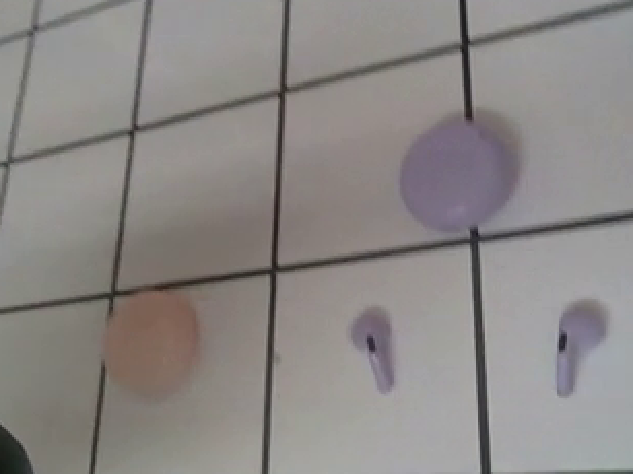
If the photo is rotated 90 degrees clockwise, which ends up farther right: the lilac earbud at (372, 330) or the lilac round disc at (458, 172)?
The lilac round disc
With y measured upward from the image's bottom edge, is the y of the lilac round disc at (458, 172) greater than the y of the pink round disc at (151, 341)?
Yes
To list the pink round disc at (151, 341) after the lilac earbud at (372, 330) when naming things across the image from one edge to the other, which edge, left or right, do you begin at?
Right
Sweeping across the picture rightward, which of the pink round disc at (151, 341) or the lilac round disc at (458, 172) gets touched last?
The lilac round disc
